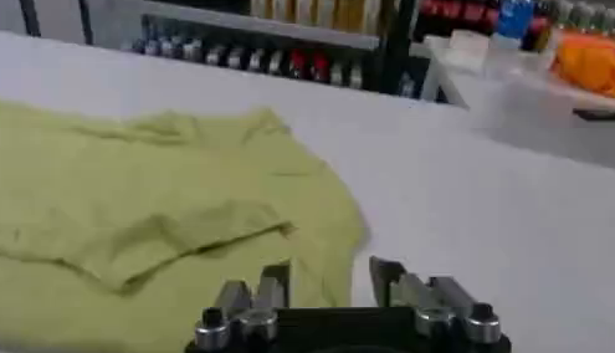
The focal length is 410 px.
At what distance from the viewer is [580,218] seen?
0.45 m

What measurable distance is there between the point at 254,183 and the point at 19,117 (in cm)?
28.3

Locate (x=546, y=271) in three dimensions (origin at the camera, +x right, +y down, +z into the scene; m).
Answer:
(0.217, 0.086, 0.362)

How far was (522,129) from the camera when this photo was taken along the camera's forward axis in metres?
0.66

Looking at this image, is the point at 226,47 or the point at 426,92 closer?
the point at 426,92

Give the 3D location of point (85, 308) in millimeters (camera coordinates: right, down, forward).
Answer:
(-146, 87, 272)

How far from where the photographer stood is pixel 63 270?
299 mm

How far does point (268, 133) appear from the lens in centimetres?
51.2

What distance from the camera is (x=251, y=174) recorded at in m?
0.43

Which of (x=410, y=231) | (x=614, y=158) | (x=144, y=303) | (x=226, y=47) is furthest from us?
(x=226, y=47)

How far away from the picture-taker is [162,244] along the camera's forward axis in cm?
33.0

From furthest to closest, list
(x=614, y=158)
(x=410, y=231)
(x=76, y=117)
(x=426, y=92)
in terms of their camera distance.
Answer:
(x=426, y=92) → (x=614, y=158) → (x=76, y=117) → (x=410, y=231)

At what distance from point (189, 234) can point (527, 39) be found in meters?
1.39

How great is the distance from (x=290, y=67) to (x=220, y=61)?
0.24 metres

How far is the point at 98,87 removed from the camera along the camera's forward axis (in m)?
0.58

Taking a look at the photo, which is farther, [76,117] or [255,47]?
[255,47]

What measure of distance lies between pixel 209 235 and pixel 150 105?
0.28 meters

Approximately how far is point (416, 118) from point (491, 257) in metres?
0.31

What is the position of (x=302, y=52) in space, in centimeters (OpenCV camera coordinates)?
(-1.7, -44.1, 148.2)

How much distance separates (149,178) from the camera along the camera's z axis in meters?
0.40

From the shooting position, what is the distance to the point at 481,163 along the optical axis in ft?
1.75

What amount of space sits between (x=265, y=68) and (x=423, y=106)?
866 millimetres

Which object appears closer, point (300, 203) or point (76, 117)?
point (300, 203)
